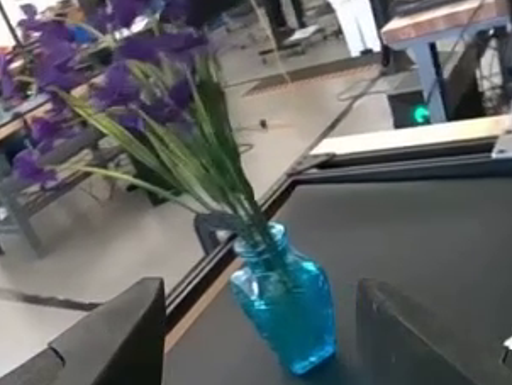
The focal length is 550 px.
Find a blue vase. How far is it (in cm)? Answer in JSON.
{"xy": [278, 284], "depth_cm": 46.4}
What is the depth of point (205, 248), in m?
0.843
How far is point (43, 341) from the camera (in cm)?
290.7
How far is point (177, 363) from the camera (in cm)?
58.7
